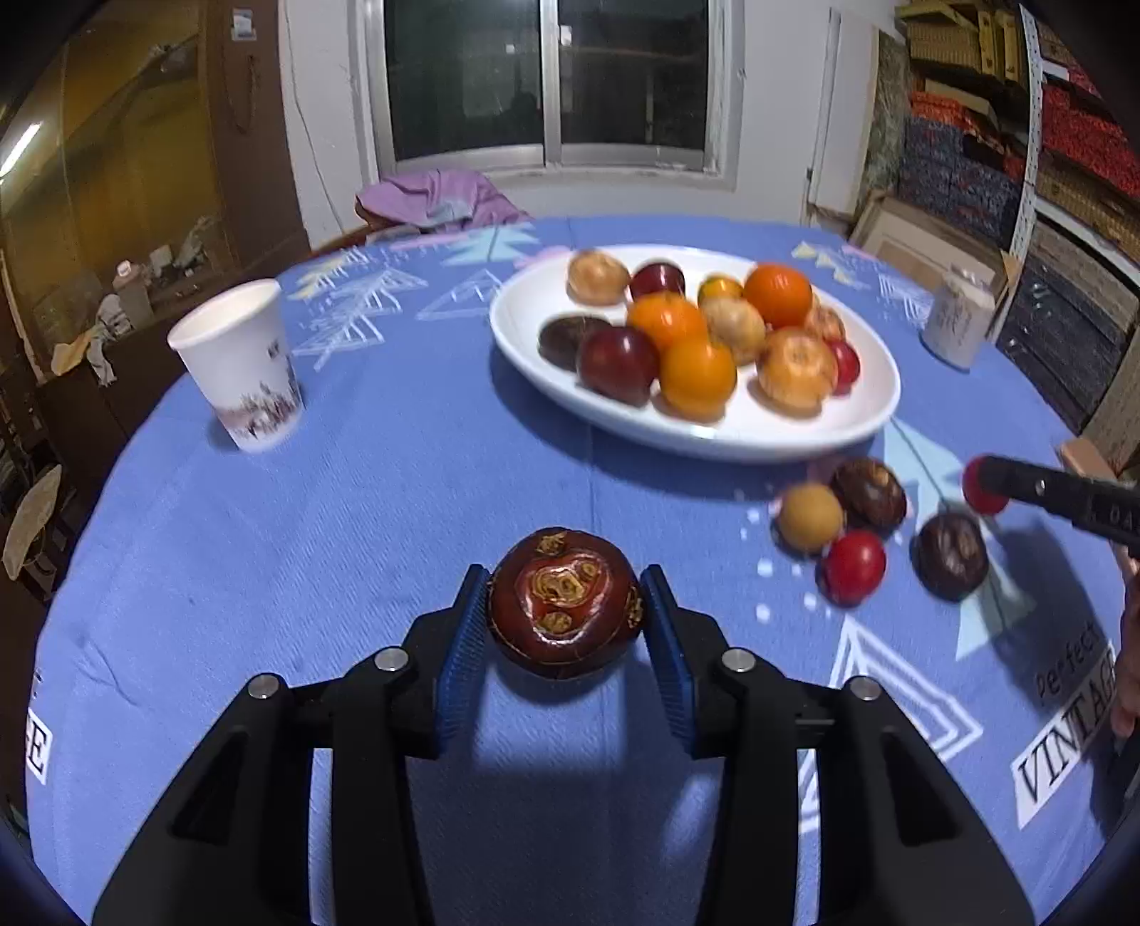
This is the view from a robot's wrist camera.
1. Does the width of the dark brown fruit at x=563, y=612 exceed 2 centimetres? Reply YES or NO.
YES
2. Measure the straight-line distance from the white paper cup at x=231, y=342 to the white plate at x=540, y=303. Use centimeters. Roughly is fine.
20 centimetres
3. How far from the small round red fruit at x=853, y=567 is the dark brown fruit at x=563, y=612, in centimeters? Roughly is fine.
Approximately 11 centimetres.
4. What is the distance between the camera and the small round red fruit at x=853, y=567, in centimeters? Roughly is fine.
13 centimetres from the camera.
